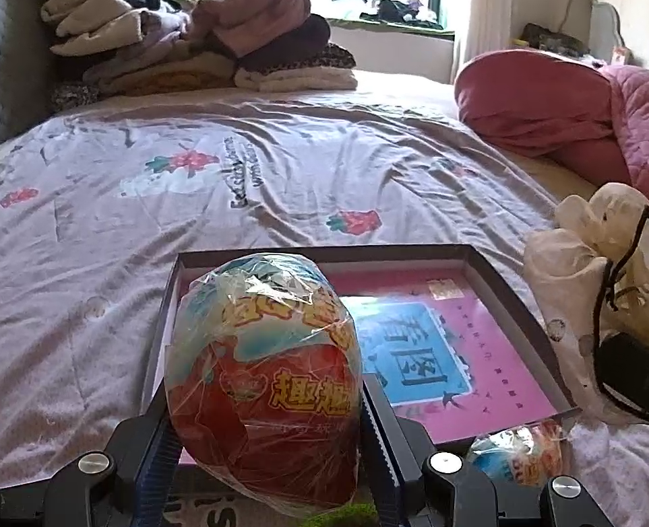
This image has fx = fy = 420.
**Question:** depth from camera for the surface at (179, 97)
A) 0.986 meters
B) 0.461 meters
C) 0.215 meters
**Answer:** A

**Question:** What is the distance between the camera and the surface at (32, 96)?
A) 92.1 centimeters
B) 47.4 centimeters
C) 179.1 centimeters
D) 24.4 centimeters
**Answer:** A

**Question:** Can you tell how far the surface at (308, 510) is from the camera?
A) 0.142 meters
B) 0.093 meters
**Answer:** B

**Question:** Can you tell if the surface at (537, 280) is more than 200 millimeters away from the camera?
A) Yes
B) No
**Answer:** B

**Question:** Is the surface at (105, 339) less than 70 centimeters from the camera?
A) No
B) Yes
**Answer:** B

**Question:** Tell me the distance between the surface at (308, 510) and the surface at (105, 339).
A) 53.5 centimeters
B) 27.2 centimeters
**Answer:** B

